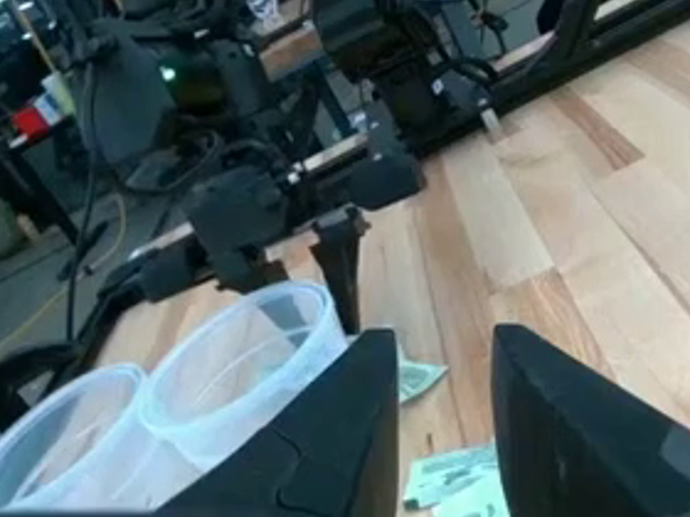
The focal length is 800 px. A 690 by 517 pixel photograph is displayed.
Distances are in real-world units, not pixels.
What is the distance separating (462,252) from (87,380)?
252 millimetres

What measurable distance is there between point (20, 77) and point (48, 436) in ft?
13.517

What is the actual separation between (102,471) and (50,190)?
13.207 ft

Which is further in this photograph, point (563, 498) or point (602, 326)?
point (602, 326)

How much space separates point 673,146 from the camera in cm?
51.5

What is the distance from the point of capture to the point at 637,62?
0.667 meters

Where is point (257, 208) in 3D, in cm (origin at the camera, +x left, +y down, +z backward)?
(4.9, -2.9, -45.3)

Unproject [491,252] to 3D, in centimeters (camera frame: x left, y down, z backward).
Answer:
(-9.7, -0.4, -52.5)

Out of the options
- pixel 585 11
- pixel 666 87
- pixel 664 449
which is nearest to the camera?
pixel 664 449

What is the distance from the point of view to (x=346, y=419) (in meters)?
0.077

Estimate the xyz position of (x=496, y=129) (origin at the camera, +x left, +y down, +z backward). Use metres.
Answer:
(-0.136, -0.116, -0.706)

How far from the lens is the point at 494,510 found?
33.2 centimetres

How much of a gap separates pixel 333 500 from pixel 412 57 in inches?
26.95

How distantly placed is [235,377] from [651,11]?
1.726 feet

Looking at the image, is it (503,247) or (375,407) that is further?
(503,247)

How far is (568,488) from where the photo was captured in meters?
0.075

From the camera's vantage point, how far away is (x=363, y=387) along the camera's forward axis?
0.282 feet

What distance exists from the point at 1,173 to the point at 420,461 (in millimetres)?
4346

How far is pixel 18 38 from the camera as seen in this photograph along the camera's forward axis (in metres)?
4.084

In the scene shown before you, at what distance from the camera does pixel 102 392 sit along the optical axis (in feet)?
1.463

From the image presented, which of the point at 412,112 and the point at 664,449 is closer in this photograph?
the point at 664,449

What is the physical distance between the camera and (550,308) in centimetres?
43.4

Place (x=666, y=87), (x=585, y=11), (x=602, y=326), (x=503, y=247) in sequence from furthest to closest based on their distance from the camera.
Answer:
(x=585, y=11), (x=666, y=87), (x=503, y=247), (x=602, y=326)
